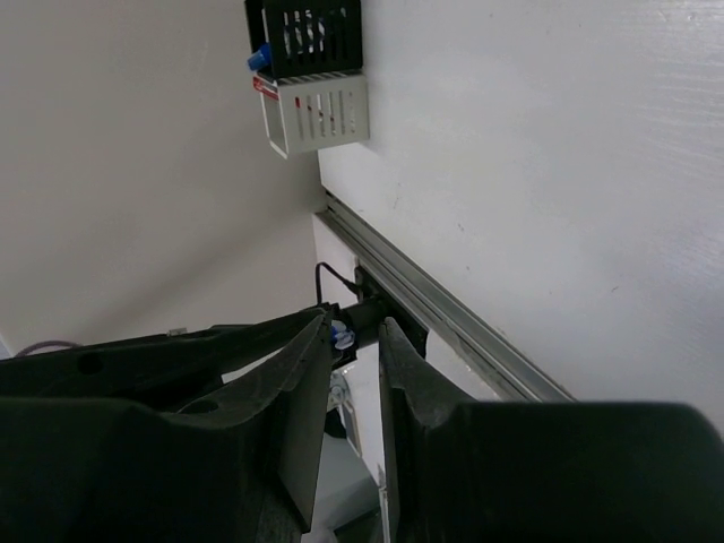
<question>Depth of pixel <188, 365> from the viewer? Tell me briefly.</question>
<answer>The estimated depth of pixel <188, 365> from the camera is 15.5 cm.</answer>
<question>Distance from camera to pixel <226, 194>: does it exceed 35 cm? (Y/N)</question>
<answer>Y</answer>
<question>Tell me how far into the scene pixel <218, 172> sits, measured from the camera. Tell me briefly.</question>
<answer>The camera is separated from pixel <218, 172> by 72.6 cm.</answer>
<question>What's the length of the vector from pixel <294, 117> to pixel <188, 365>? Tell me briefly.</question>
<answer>The straight-line distance between pixel <294, 117> and pixel <188, 365> is 39.1 cm.</answer>
